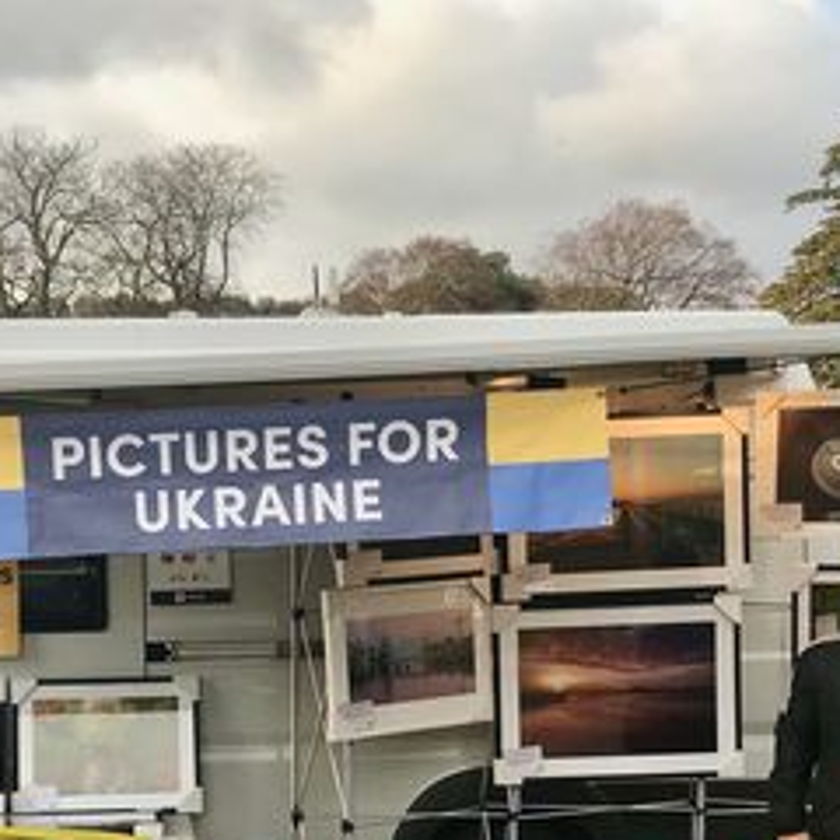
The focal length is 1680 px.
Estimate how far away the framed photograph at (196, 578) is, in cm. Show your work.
Opposite edges: (146, 580), (233, 576)
Real size ≈ 33.2 cm
Apparent size = sqrt((233 - 146)^2 + (580 - 576)^2) = 87 px
Depth = focal length * real size / apparent size = 1680 * 33.2 / 87 = 641.1 cm
